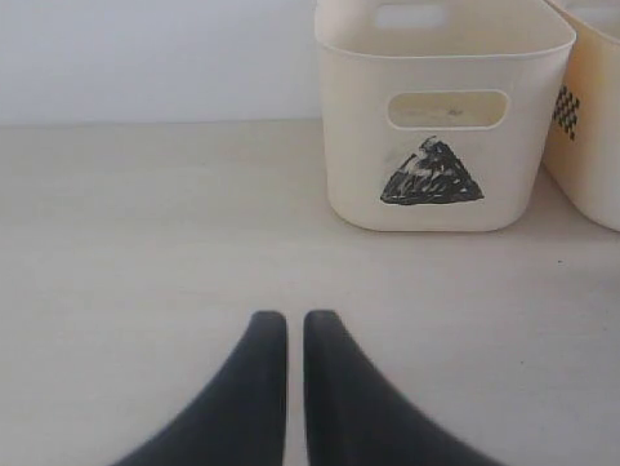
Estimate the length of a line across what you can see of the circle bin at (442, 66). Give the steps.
Physical size: about 15.8 cm
Edge pixels: (322, 103), (553, 103)
Size in pixels = 553 - 322 = 231 px
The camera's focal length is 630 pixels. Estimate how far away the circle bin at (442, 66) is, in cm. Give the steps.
Distance = focal length * physical size / size in pixels = 630 * 15.8 / 231 = 43.1 cm
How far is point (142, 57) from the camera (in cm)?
66.1
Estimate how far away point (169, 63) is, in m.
0.664
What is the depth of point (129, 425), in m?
0.340
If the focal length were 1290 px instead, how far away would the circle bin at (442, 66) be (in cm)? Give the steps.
Distance = focal length * physical size / size in pixels = 1290 * 15.8 / 231 = 88.2 cm
